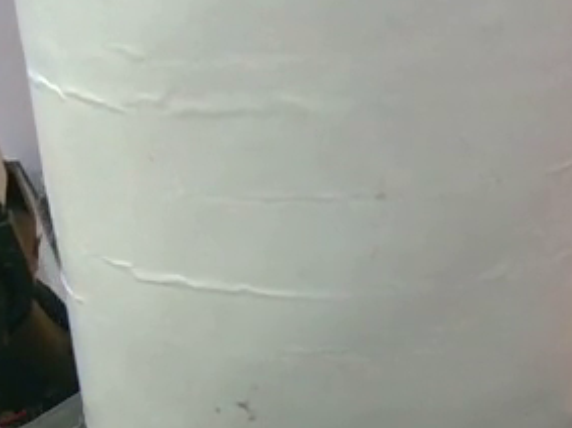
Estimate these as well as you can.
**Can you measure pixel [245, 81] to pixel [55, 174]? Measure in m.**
0.025 m

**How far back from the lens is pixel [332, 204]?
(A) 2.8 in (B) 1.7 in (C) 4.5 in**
(A)

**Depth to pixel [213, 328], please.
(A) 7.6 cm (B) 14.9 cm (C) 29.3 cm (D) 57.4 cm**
(A)

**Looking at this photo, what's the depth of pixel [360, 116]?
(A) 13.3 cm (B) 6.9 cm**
(B)

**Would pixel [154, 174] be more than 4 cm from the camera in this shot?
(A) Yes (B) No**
(A)

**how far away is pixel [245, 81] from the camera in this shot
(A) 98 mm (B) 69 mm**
(B)

